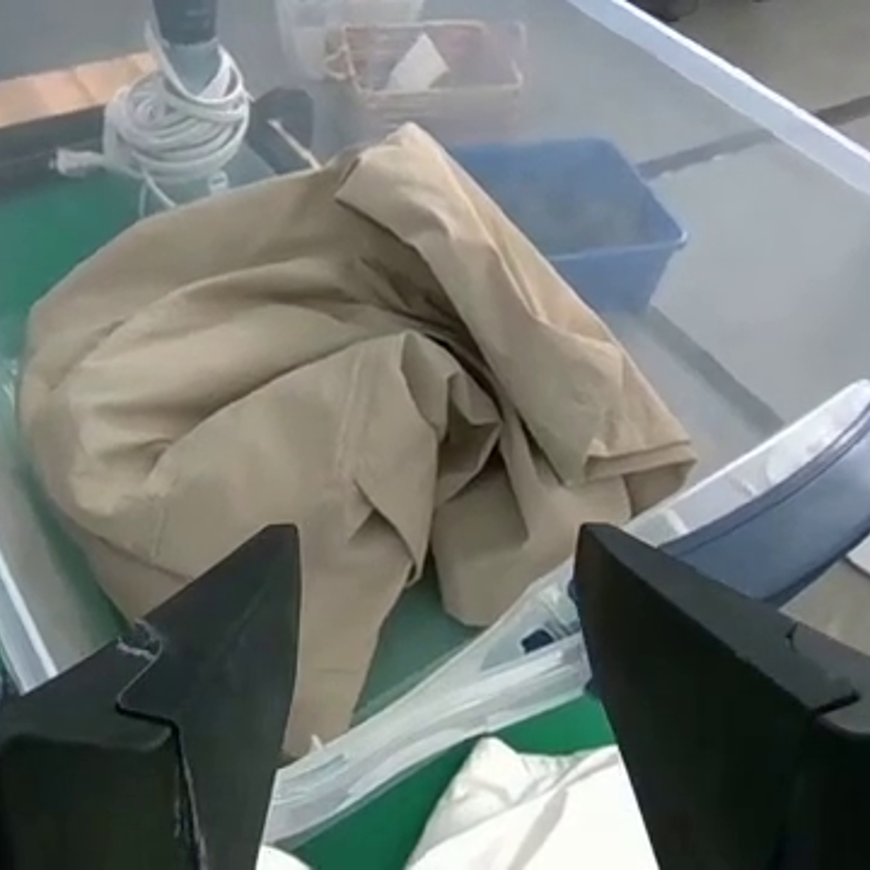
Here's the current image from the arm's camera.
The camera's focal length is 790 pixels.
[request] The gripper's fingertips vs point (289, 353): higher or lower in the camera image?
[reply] The gripper's fingertips are lower in the camera image.
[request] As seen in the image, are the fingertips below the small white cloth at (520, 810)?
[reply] No.
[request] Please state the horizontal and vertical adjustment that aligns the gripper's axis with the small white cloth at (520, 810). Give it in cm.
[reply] Translate 5.2 centimetres right and 22.9 centimetres down.
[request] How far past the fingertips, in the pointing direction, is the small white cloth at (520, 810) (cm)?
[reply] It's 17.5 centimetres.
